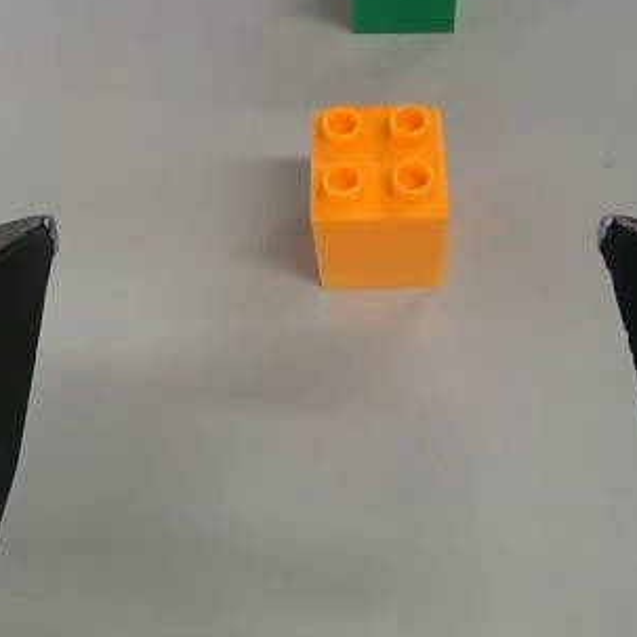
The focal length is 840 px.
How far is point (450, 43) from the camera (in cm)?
24.5
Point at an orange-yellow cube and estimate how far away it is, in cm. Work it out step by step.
Pixel: (377, 160)
Opposite edges: (380, 108), (380, 289)
Apparent size = 289 − 108 = 181 px
Physical size ≈ 4.5 cm
Distance = focal length × physical size / apparent size = 840 × 4.5 / 181 = 20.9 cm
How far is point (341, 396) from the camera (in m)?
0.197
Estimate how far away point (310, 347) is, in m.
0.204
